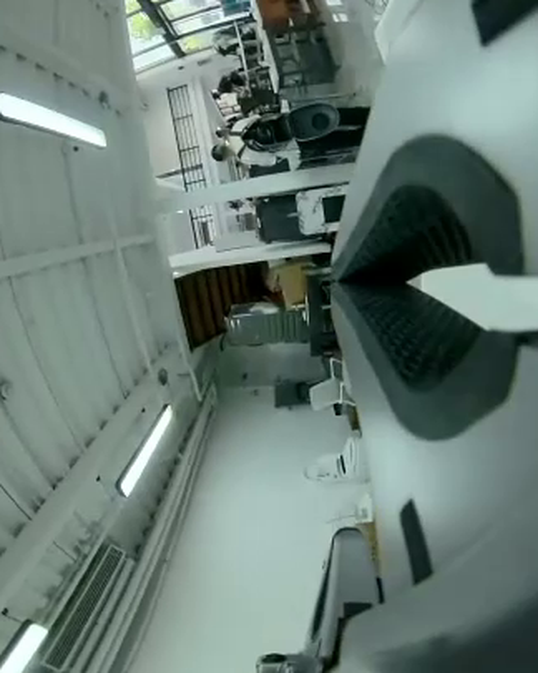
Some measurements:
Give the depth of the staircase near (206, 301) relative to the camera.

~13.3ft.

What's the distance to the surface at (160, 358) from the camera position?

~10.5ft.

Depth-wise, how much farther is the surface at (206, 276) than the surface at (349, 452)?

~2.9ft.

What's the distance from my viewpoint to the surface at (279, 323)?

~11.8ft.

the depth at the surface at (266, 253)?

~10.6ft.

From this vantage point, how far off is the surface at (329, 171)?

~8.1ft.

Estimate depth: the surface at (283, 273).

~9.8ft.

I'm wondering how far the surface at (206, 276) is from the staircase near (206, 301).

~1.4ft.

